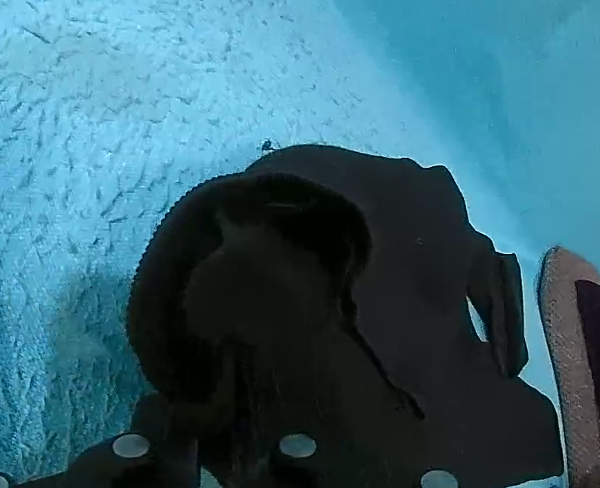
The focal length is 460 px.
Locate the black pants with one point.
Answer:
(347, 301)

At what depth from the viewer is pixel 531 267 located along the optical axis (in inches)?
29.95

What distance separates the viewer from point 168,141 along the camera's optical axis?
0.16 metres

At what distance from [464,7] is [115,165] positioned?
1.661ft

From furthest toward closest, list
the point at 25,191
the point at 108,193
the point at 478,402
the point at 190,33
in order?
the point at 478,402 > the point at 190,33 > the point at 108,193 > the point at 25,191

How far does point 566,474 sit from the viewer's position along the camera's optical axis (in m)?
0.56

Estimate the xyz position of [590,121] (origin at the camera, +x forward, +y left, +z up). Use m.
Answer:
(0.597, -0.467, 0.182)

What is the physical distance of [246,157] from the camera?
0.652 ft

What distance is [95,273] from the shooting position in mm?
120

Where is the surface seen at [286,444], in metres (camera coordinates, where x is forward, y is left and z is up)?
(0.078, 0.001, -0.036)

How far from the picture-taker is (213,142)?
0.18 meters

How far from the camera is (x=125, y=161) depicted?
0.464 feet

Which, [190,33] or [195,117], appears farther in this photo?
[190,33]

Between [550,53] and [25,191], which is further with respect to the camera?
[550,53]

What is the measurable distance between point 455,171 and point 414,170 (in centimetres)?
31.3

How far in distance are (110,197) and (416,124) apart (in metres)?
0.45

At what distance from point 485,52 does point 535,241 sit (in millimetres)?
376

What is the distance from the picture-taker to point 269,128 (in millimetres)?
227
